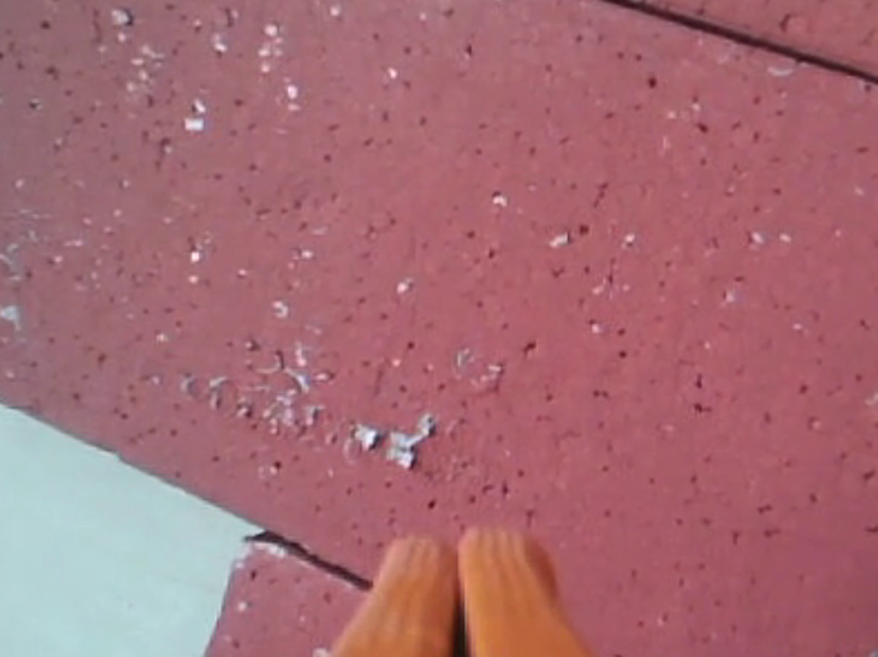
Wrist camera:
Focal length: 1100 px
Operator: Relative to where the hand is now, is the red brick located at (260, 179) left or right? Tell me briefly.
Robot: To center on the red brick located at (260, 179), the arm must translate left.
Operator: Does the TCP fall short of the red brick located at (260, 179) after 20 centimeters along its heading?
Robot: No
